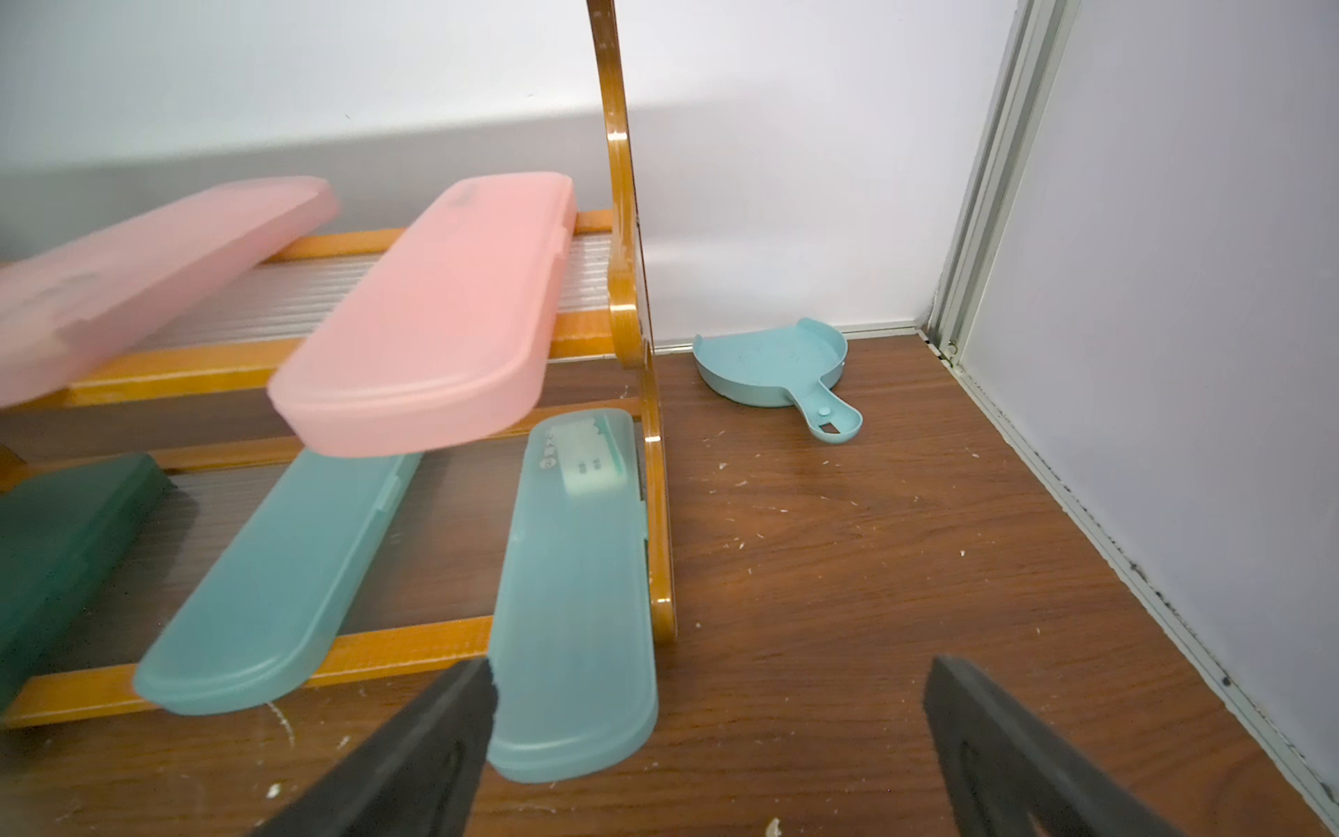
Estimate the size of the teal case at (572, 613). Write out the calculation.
Physical span ≈ 21.4 cm
Opposite edges: (572, 777), (574, 412)
Span in pixels = √((574 - 572)² + (777 - 412)²) = 365 px
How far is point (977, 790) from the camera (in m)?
0.077
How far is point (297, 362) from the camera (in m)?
0.147
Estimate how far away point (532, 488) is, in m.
0.297
